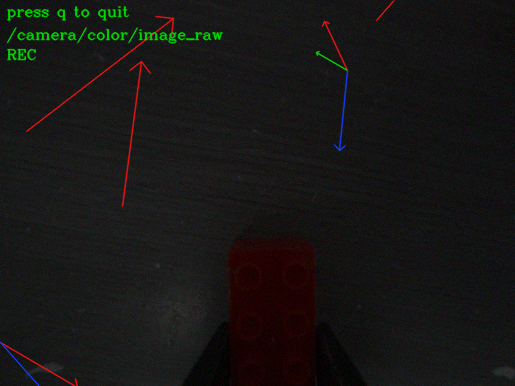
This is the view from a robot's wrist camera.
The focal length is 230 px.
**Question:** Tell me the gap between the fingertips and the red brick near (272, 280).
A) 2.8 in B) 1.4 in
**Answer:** B

